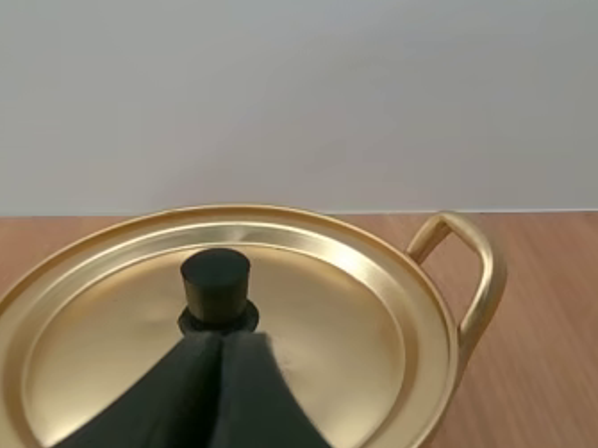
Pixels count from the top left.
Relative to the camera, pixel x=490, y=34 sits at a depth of 390 mm.
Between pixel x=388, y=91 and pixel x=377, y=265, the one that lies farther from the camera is pixel x=388, y=91.
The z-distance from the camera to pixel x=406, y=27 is 387 mm.
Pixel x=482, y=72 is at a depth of 402 mm.
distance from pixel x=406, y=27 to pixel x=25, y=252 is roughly 259 mm
